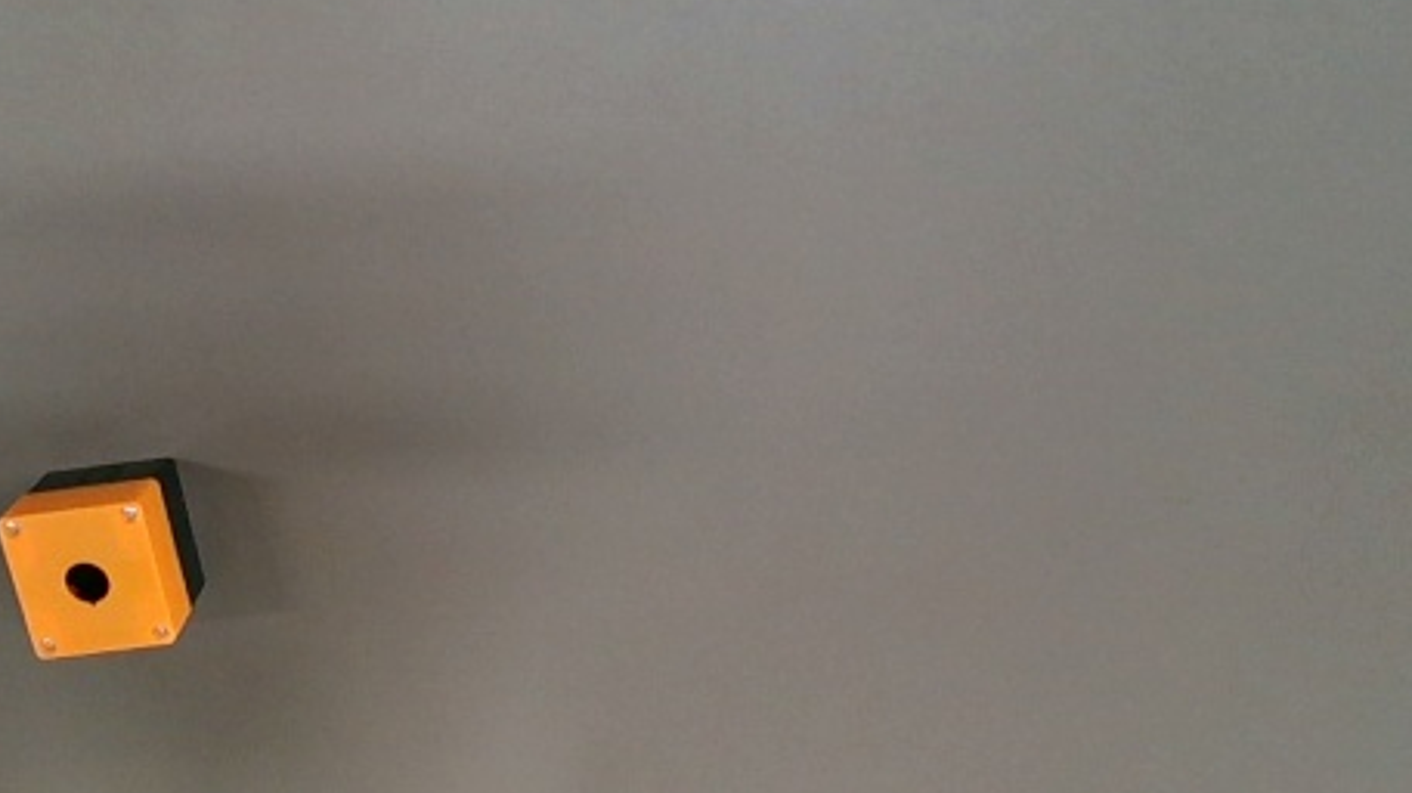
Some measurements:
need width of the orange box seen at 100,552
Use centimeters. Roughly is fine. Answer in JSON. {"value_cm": 9}
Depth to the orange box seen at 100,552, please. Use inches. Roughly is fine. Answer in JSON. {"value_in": 23}
